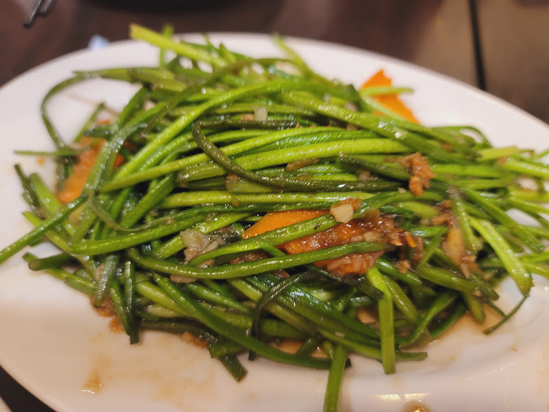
> How far away from the viewer does pixel [524, 126] sit? (Unit: mm) A rough figure will do.
212 mm
> How much distance lies between the orange carrot slice at [280, 220] and the chopped green stalk at [384, 321], point to point? (Unit: mm) A rough figure will do.
47 mm
> camera to the orange carrot slice at [280, 220] distance pls
(Unit: mm) A rough figure will do.
161 mm
> What's the depth to the chopped green stalk at [384, 321]? (Unit: mm) A rough figure will do.
150 mm
> Work out which of pixel [47, 139] and pixel [220, 134] is closer to the camera.
pixel [220, 134]
> what is distance of pixel [447, 230] to the camera
(Unit: mm) A rough figure will do.
164 mm
> How far apart are pixel [524, 126] and pixel [47, 139] in real space, point to point? (Unit: mm) A rough figure will do.
211 mm
